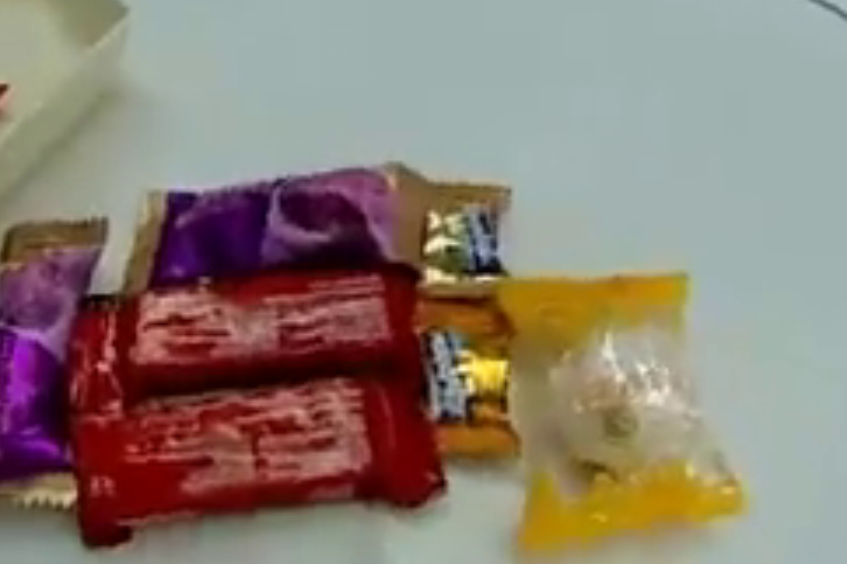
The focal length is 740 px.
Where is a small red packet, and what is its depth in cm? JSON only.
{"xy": [288, 327], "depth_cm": 18.0}
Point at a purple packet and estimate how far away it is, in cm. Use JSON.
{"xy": [8, 453], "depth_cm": 16.3}
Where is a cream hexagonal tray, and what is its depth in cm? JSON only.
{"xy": [8, 5], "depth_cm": 28.8}
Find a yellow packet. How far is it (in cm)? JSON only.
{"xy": [624, 460], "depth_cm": 15.6}
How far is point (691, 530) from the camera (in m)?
0.161
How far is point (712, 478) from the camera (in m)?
0.153
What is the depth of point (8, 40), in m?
0.273
